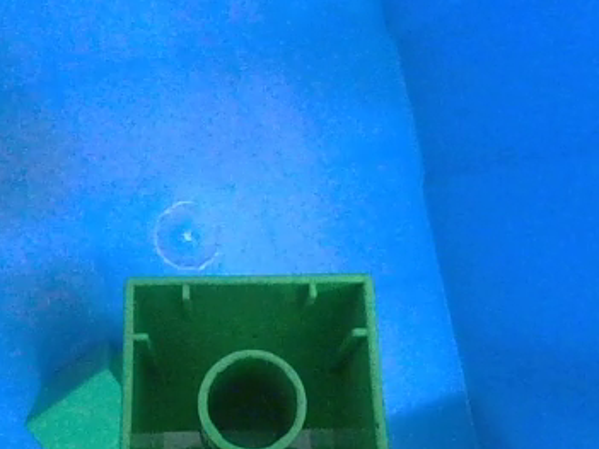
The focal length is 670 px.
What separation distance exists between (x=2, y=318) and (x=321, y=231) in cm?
8.2

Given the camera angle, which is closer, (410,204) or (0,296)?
(0,296)

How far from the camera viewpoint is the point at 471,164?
6.39 inches

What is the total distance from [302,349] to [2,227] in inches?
3.61

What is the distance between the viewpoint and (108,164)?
0.529 feet

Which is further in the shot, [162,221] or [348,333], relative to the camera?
[162,221]

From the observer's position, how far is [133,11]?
0.163m

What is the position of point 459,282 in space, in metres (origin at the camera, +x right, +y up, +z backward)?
(0.041, -0.015, -0.175)

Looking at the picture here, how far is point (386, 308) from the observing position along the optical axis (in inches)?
6.99

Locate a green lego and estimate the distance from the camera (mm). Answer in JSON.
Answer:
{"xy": [255, 407], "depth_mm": 109}

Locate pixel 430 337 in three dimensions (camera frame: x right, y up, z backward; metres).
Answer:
(0.035, -0.030, -0.180)

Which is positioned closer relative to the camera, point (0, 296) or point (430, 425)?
point (0, 296)

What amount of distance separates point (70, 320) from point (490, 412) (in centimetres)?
11.0

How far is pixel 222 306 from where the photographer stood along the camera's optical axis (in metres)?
0.089

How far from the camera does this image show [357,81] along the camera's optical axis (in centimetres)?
17.8

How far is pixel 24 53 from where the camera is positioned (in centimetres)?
15.6

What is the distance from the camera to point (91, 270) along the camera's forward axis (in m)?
0.160

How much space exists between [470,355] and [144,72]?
0.362 ft
